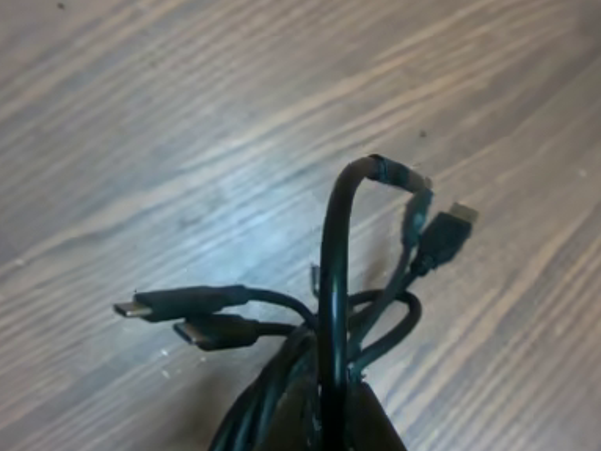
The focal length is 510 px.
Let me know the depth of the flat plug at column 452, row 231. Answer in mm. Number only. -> 304
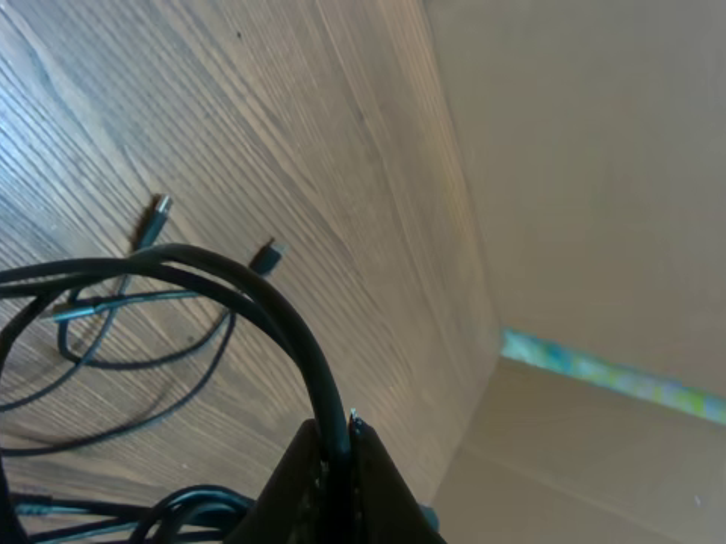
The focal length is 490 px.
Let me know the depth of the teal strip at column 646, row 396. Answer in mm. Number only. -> 909
